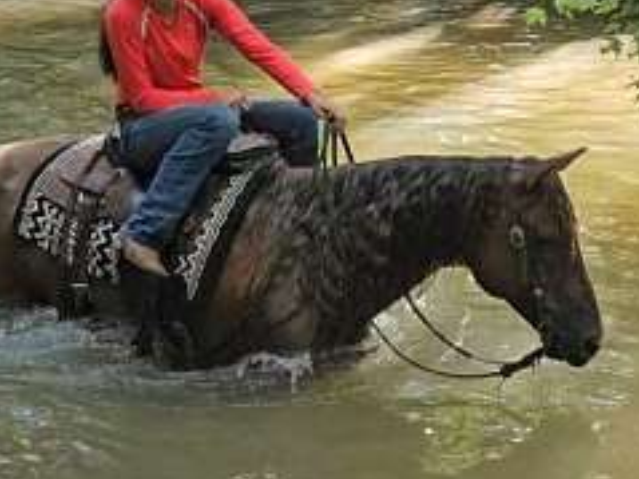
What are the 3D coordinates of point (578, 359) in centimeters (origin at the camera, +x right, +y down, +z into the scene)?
(91, 42, 556)

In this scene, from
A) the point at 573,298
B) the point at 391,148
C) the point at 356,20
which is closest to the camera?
the point at 573,298

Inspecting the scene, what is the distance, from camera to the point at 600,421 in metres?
5.89

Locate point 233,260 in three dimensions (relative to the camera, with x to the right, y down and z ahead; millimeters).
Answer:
(-339, 84, 6244)

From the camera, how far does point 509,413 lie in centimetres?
600

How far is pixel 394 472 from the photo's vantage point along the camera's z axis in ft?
17.8

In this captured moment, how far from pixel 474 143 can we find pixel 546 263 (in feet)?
15.5

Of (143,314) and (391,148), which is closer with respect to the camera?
(143,314)

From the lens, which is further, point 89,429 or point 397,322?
point 397,322

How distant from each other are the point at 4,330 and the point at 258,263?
1428mm

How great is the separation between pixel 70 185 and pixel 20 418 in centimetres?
124

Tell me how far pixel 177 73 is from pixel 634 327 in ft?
7.55

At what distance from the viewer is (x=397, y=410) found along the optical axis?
6.01 meters

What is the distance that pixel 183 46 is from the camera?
644 cm

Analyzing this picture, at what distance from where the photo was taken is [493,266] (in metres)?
5.71

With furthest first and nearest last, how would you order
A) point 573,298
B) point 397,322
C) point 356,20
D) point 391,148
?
point 356,20 → point 391,148 → point 397,322 → point 573,298

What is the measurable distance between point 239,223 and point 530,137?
4.52m

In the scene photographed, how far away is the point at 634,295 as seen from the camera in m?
7.39

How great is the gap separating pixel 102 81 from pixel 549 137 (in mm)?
3622

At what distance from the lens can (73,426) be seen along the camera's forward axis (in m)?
5.81

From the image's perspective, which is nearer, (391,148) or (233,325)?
(233,325)

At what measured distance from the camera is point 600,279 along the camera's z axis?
7.60m

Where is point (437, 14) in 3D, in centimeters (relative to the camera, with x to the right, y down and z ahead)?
(113, -216, 1508)
